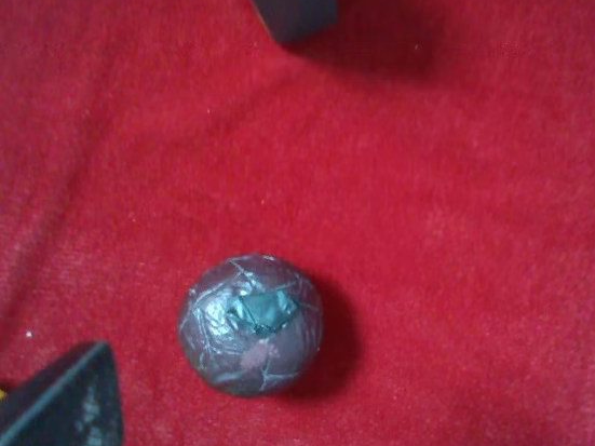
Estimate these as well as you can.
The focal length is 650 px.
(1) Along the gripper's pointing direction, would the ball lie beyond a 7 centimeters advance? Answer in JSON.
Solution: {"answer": true}
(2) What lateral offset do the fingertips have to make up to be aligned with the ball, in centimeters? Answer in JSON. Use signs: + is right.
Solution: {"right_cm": -4.0}
